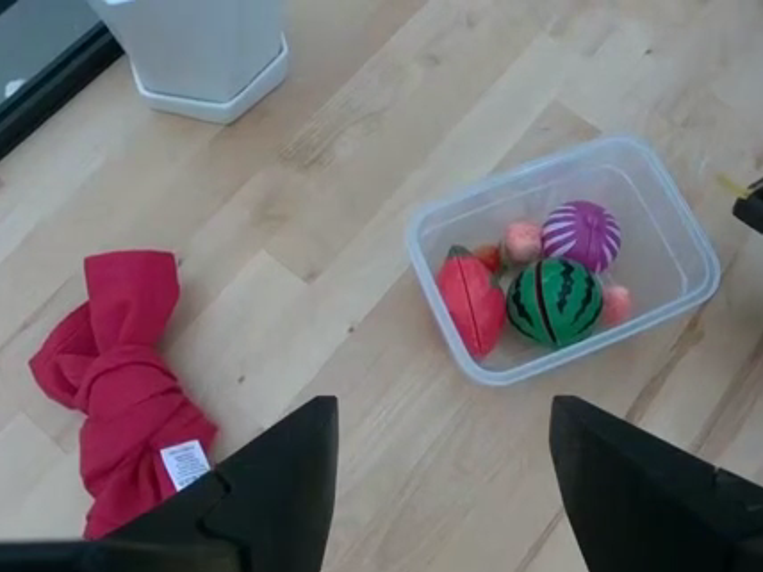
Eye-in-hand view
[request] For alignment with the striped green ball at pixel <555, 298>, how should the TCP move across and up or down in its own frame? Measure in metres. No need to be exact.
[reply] Right: 0.09 m, down: 0.05 m.
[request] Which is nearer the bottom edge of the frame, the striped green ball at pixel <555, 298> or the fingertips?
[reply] The fingertips.
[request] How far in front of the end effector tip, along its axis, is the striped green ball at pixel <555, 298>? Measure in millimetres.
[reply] 253 mm.
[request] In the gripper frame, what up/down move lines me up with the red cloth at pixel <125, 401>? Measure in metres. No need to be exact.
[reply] Down: 0.11 m.
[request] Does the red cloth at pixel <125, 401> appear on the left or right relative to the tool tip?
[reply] Left.
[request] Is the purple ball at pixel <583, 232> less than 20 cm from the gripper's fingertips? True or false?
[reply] False.
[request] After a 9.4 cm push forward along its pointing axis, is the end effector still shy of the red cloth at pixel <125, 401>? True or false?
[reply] True.
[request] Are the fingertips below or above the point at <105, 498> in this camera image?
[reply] Above.
